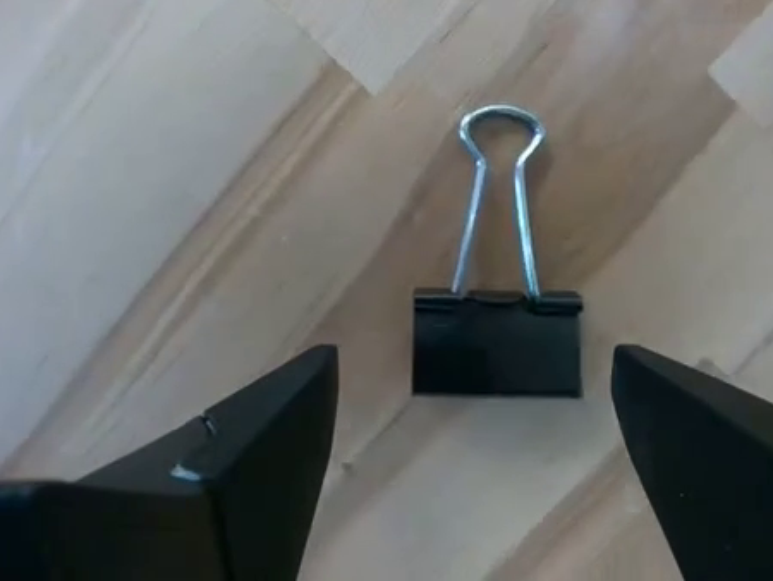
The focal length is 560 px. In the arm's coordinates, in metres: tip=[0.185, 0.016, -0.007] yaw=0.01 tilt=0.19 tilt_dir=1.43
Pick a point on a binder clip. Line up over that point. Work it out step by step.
Binder clip: pixel (495, 337)
Spot straight below the gripper: (484, 363)
Error right in the image ≈ 0.002 m
Error up in the image ≈ 0.005 m
Image right, in the arm's axes = (cos(yaw), sin(yaw)) = (cos(0.01), sin(0.01)) = (1.000, 0.010)
Image up, in the arm's axes = (-sin(yaw), cos(yaw)) = (-0.010, 1.000)
Move = error right × image right + error up × image up = 0.002 × (1.000, 0.010) + 0.005 × (-0.010, 1.000) = (0.002, 0.005) m
Goal = tip + move = (0.185, 0.016) + (0.002, 0.005) = (0.187, 0.021) m
Distance to move = √(0.002² + 0.005²) = 0.005 m
Lined up to begin with (within 0.02 m)? 0.005 < 0.02, so yes
